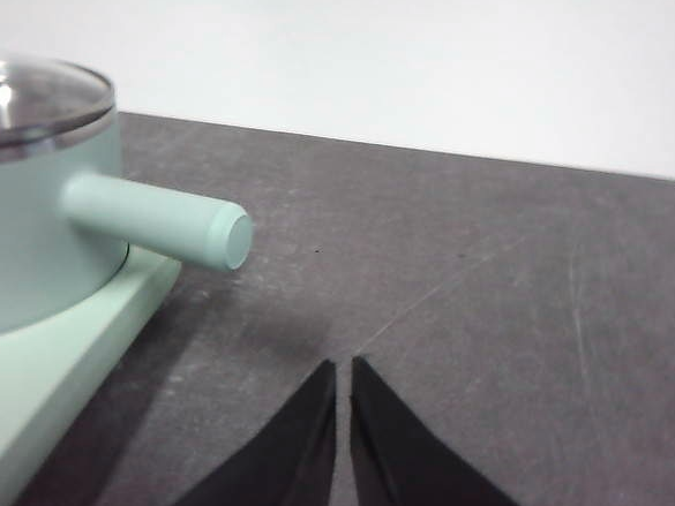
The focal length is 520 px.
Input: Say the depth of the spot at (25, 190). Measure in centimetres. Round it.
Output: 22 cm
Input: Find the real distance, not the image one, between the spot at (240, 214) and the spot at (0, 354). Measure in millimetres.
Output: 122 mm
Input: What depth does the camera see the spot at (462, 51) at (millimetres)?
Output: 650 mm
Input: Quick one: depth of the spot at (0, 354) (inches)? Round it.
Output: 9 in
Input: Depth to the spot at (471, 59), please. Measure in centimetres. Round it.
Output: 65 cm
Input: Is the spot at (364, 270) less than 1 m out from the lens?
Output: yes
